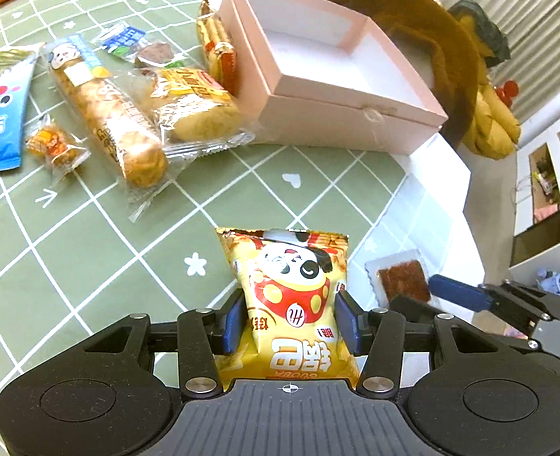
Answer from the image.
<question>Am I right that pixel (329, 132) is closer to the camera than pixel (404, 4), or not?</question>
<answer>yes</answer>
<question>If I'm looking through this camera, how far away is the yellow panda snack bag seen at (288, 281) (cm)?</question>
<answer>From where the picture was taken, the yellow panda snack bag seen at (288, 281) is about 14.2 centimetres away.</answer>
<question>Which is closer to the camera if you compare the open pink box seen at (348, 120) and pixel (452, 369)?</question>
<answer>In the comparison between the open pink box seen at (348, 120) and pixel (452, 369), the closer to the camera is pixel (452, 369).</answer>
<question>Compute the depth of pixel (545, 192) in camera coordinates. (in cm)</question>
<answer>Pixel (545, 192) sits 226.8 centimetres from the camera.</answer>
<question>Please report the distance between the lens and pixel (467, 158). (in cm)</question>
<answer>Pixel (467, 158) has a depth from the camera of 217.6 centimetres.</answer>
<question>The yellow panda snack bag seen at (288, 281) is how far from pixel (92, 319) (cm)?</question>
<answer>Pixel (92, 319) and the yellow panda snack bag seen at (288, 281) sit about 10.9 centimetres from each other.</answer>
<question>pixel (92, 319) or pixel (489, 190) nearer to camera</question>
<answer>Between pixel (92, 319) and pixel (489, 190), the one that comes first in depth is pixel (92, 319).</answer>
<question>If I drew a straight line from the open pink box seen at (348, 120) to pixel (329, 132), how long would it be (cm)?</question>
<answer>The direct distance between the open pink box seen at (348, 120) and pixel (329, 132) works out to 2.0 centimetres.</answer>
